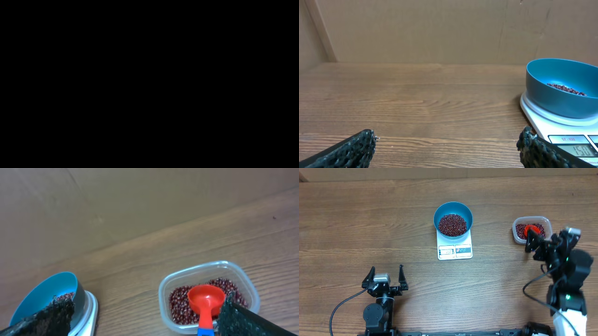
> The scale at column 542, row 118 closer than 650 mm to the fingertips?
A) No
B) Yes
B)
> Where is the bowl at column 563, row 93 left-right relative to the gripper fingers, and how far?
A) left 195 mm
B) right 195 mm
B)
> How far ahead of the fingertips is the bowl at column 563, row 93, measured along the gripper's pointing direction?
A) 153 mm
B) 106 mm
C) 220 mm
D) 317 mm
A)
